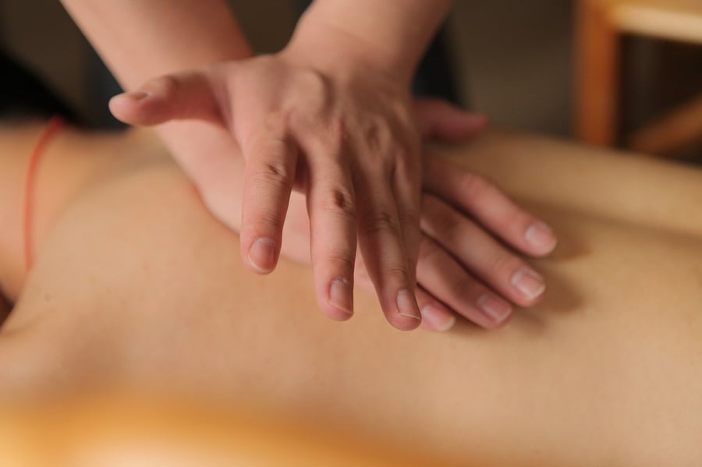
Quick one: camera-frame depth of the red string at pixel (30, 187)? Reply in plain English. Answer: The estimated depth of the red string at pixel (30, 187) from the camera is 27.4 inches.
